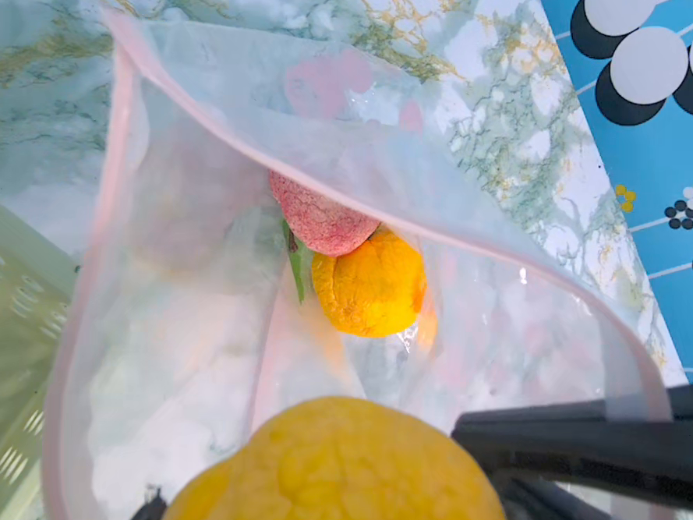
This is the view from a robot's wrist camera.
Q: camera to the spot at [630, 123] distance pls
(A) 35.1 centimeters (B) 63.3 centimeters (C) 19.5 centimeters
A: B
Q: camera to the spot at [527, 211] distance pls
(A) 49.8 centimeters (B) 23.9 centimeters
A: A
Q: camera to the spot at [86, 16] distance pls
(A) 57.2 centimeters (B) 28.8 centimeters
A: B
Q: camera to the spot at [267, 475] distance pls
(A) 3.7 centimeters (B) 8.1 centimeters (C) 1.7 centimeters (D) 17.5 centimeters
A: B
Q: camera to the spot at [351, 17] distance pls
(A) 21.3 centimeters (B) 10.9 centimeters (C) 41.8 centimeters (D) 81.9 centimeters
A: C
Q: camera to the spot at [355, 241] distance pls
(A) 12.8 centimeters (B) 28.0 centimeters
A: B
